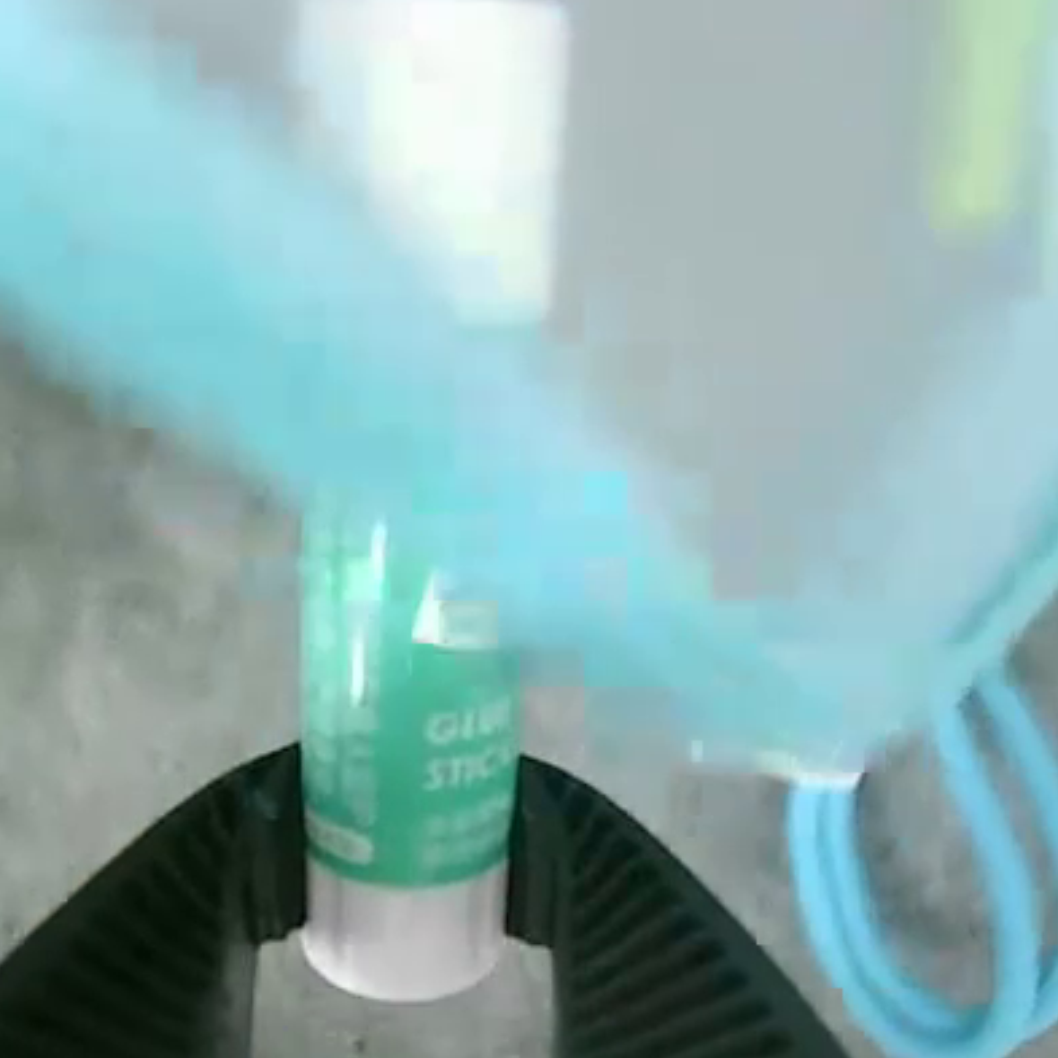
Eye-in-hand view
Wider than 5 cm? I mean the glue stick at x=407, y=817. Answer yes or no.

no

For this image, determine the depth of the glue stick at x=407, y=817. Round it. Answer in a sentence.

Measured from the camera, the glue stick at x=407, y=817 is 11 cm away.

